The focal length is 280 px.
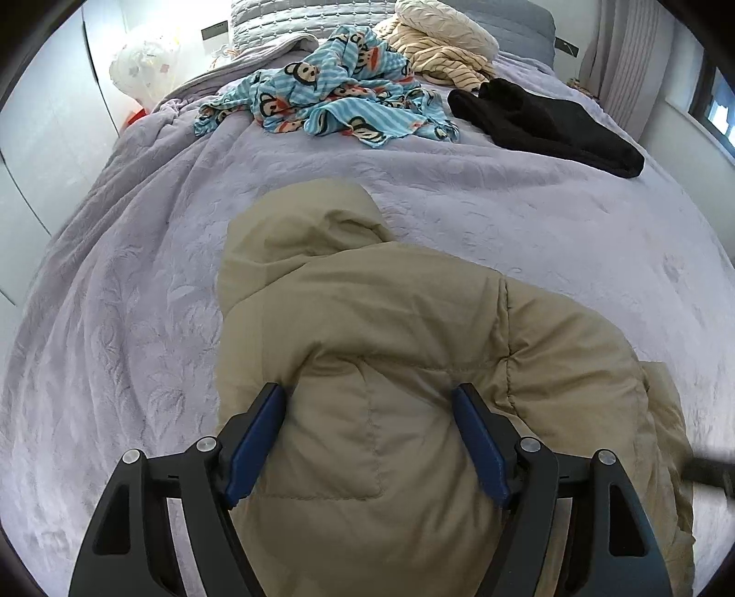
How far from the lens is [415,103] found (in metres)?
0.354

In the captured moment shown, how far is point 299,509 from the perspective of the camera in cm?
8.7

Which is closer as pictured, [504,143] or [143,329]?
[143,329]

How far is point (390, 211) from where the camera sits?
0.850 feet

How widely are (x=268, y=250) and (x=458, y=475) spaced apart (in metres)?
0.133

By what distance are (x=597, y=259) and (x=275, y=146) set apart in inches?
17.68

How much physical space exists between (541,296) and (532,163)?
331 millimetres

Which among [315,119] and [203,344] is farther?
[315,119]

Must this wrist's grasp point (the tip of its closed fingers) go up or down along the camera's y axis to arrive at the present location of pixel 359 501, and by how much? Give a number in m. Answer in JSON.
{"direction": "down", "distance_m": 0.032}

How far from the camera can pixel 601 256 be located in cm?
24.8

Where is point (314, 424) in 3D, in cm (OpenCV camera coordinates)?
(-2.0, 4.1, 10.1)

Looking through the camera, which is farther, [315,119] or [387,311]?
[315,119]

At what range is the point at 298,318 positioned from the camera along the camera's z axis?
11.5cm

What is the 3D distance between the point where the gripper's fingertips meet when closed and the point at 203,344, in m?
0.145

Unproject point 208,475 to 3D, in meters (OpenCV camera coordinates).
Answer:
(-0.043, 0.043, 0.059)

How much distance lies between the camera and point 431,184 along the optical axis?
0.285 metres

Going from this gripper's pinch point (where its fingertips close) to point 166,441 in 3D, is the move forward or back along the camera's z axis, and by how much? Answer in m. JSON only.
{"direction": "forward", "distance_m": 0.023}

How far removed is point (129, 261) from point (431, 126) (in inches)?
17.41

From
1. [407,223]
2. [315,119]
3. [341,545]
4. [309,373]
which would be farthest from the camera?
[315,119]

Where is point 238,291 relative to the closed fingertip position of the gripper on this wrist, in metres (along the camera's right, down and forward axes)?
(-0.067, -0.048, 0.006)

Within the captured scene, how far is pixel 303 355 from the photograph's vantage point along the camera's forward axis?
11.0 cm

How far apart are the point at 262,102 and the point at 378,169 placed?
275 millimetres

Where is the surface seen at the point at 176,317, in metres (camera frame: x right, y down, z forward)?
(-0.168, 0.001, 0.209)

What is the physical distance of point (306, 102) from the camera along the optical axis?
361 mm

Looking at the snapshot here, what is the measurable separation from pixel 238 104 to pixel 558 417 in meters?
0.642

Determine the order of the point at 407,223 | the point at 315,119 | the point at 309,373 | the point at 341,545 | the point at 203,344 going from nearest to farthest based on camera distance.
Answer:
the point at 341,545 < the point at 309,373 < the point at 203,344 < the point at 407,223 < the point at 315,119

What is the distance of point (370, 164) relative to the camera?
293 mm
